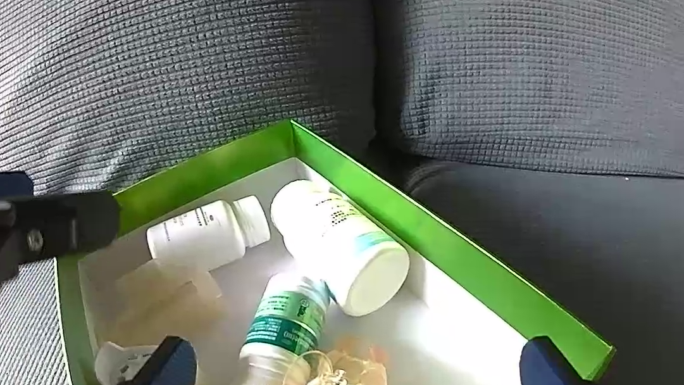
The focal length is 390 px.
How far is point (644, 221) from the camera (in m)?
0.29
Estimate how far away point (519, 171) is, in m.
0.35
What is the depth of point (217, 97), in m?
0.26
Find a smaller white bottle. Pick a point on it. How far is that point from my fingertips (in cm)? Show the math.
Where the fingertips would meet: pixel (365, 335), depth: about 12.9 cm
Smaller white bottle: pixel (210, 236), depth: about 23.4 cm
Forward = object depth - fingertip depth = 23.4 - 12.9 = 10.5 cm
Right of the fingertips: about -9.8 cm
Down from the fingertips: about -3.2 cm
Total distance = sqrt(forward^2 + right^2 + down^2) = sqrt(10.5^2 + (-9.8)^2 + (-3.2)^2) = 14.7 cm
